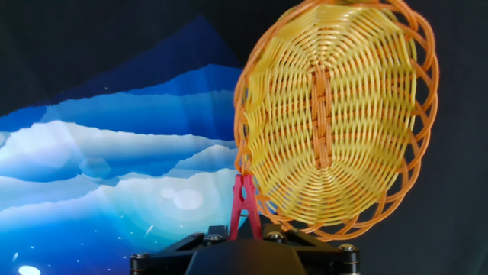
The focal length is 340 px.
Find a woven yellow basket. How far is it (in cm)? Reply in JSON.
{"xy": [335, 114], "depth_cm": 28.5}
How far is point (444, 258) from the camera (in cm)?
44.3
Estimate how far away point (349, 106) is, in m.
0.279
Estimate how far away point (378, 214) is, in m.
0.304
